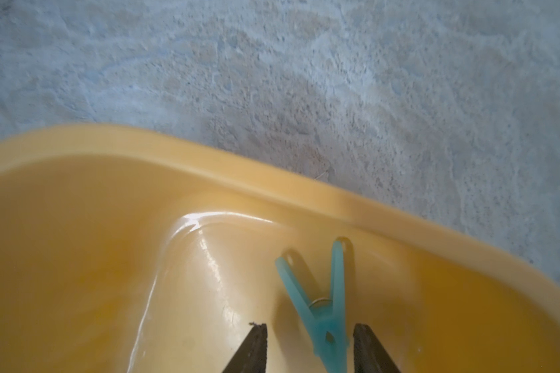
Distance between end-effector fingertips and the teal clothespin, in cm? Reply in plain English.

About 1 cm from the teal clothespin.

